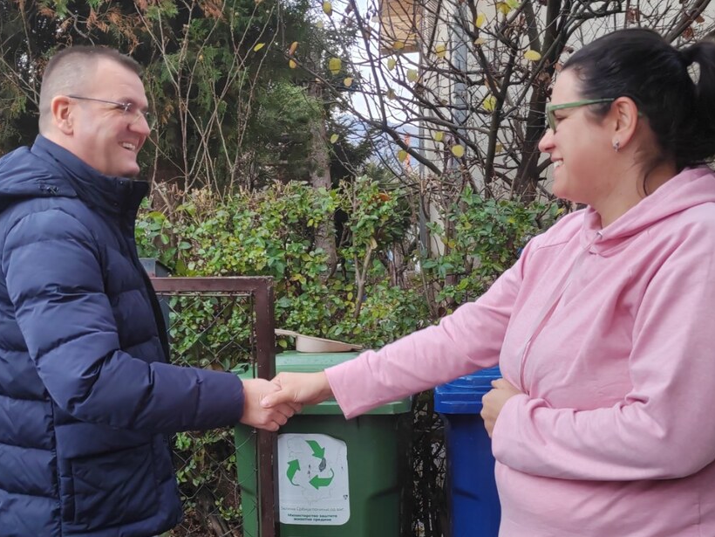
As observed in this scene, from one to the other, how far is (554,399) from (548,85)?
8.74ft

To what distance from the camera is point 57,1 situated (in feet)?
20.6

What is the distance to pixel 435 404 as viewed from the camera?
2.72m

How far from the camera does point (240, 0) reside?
6631 millimetres

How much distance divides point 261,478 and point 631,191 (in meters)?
1.64

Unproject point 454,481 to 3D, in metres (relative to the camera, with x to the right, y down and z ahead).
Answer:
(0.32, 0.71, 2.76)

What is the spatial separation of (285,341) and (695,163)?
2394mm

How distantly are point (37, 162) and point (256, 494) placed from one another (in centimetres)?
140

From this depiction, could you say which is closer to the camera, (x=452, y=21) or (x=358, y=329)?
(x=358, y=329)

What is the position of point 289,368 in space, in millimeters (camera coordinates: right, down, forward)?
(-233, 341, 2836)

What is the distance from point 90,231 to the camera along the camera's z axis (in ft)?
6.12

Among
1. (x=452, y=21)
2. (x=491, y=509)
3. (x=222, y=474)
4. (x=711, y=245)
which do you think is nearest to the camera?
(x=711, y=245)

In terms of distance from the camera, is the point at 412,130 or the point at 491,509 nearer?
the point at 491,509

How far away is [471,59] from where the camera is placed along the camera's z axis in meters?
5.31

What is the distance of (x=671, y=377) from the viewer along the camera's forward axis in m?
1.31

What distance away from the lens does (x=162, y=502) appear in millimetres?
2004

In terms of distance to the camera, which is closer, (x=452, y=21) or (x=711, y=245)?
(x=711, y=245)

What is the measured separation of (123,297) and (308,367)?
98cm

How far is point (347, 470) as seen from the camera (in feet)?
8.96

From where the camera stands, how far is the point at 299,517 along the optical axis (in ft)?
9.06

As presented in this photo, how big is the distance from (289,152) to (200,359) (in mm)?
4507

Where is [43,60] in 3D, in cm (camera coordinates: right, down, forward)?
(-255, -168, 675)

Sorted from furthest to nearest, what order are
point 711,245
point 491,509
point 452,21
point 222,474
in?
point 452,21
point 222,474
point 491,509
point 711,245
